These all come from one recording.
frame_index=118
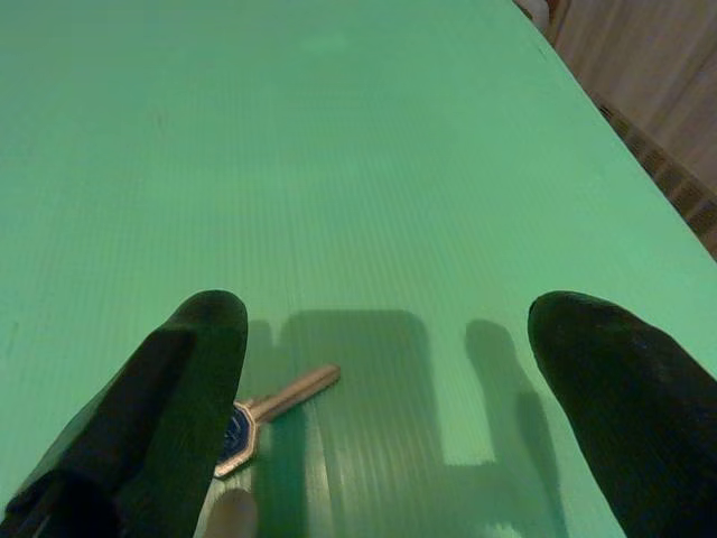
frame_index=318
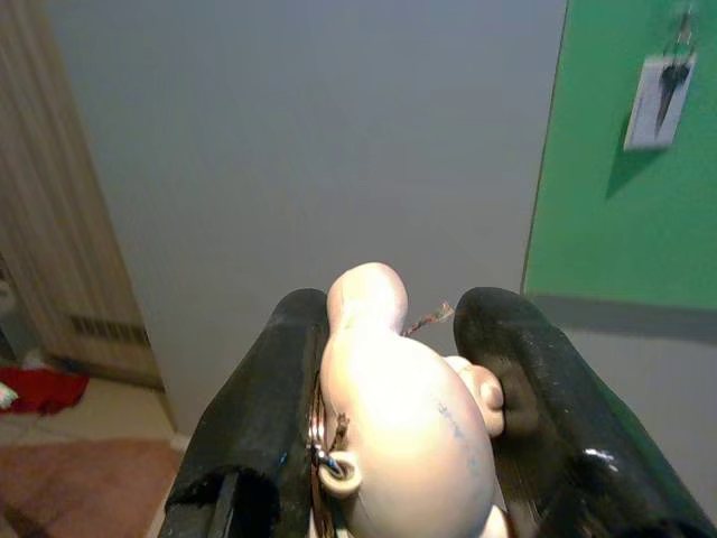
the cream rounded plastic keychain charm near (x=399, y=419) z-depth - 6.0 cm
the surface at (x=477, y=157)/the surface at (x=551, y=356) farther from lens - the surface at (x=477, y=157)
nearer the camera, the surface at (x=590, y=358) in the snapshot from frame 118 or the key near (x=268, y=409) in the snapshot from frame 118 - the surface at (x=590, y=358) in the snapshot from frame 118
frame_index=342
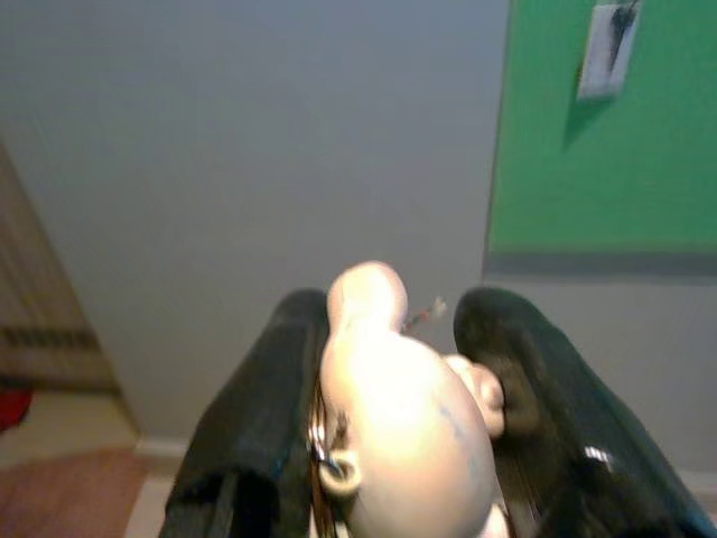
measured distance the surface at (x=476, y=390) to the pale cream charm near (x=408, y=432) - 1.9 cm
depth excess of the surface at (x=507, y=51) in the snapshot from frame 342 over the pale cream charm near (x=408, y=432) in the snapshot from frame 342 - 39.3 cm
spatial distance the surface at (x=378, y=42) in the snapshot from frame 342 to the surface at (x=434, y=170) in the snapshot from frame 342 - 15.1 cm
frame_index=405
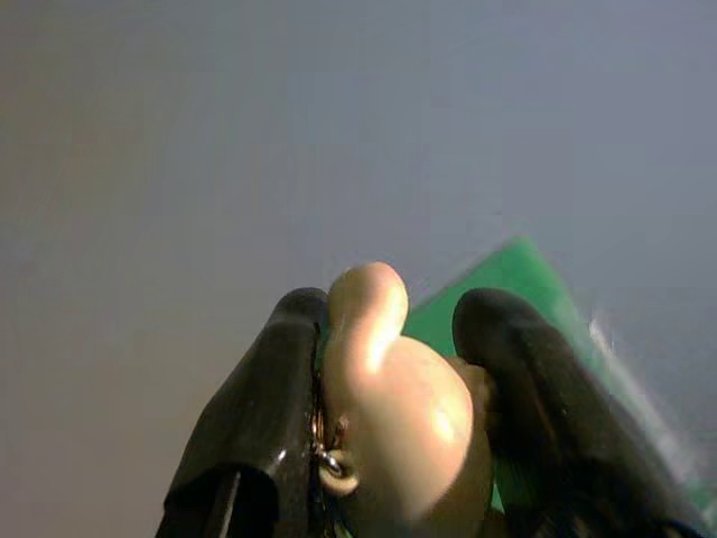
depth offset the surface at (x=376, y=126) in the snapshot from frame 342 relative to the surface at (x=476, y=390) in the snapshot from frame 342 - 43.9 cm
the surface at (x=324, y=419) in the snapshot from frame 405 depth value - 6.9 cm
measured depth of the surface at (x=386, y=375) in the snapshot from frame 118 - 13.5 cm
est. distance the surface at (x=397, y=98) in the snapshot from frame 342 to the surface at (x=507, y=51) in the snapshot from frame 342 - 11.8 cm
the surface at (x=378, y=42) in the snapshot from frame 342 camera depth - 46.5 cm
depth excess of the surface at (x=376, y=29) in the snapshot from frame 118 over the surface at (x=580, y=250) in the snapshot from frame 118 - 8.0 cm
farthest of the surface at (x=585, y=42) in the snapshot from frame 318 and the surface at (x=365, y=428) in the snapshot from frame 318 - the surface at (x=585, y=42) in the snapshot from frame 318
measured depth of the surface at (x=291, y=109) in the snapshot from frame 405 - 41.3 cm
